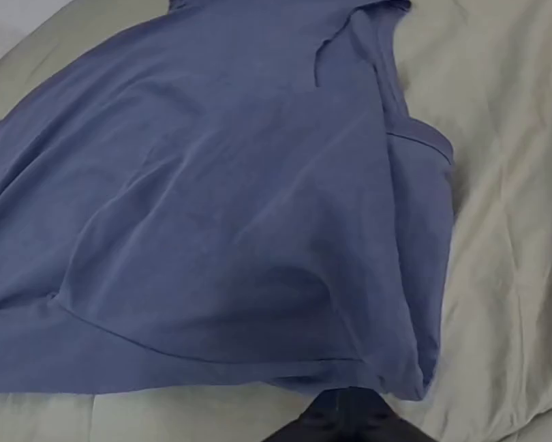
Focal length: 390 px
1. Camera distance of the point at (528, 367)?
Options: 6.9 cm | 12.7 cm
12.7 cm
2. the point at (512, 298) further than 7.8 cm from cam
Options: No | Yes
Yes
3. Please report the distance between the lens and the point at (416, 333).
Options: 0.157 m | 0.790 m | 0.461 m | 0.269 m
0.157 m
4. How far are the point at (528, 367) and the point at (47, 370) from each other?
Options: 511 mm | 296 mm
296 mm
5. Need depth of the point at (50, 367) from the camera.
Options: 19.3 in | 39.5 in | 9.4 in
9.4 in
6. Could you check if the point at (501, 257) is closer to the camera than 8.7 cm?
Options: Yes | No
No
